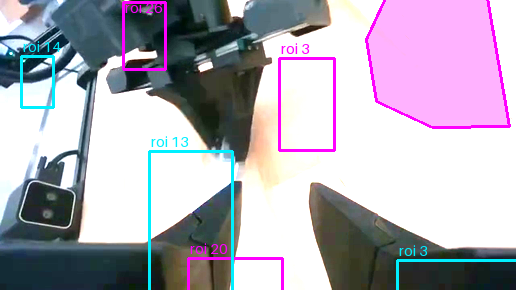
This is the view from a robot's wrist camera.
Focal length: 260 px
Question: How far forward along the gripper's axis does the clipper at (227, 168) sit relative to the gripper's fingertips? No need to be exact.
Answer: 98 mm

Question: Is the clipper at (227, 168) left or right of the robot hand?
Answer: left

